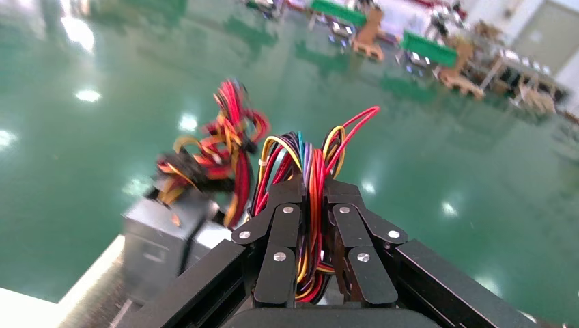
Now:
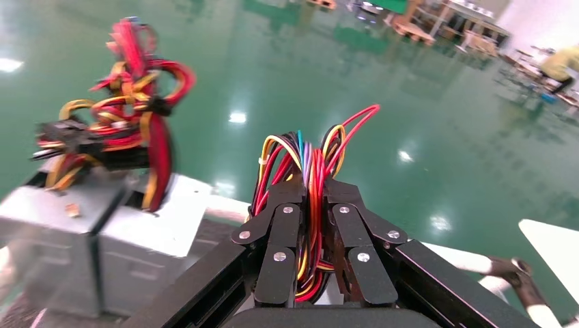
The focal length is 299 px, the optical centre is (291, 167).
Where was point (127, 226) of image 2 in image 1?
[211, 237]
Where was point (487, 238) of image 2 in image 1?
[544, 309]
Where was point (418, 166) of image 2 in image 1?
[463, 220]
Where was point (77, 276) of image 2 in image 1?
[166, 275]
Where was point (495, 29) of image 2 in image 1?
[553, 85]
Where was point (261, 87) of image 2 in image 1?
[308, 128]
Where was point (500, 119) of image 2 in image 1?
[559, 178]
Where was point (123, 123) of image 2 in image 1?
[218, 157]
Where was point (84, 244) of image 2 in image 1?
[179, 248]
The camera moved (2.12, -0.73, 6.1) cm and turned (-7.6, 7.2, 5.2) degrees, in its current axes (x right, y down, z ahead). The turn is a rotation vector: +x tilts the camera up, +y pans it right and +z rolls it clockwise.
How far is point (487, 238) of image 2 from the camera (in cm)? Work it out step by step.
Match in image 1: (544, 309)
Lens distortion: small
With the camera's turn undone = (544, 309) rotated by (7.6, -7.2, -5.2) degrees = (485, 235)
Parallax in y = 235 - 238 = -3 px, too small to triangulate
Depth by eye: about 192.3 cm
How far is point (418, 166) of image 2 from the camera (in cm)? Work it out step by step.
Match in image 1: (463, 220)
Lens distortion: small
With the camera's turn undone = (463, 220) rotated by (7.6, -7.2, -5.2) degrees = (417, 165)
Parallax in x = 417 - 418 = -1 px, too small to triangulate
Depth by eye: about 226.4 cm
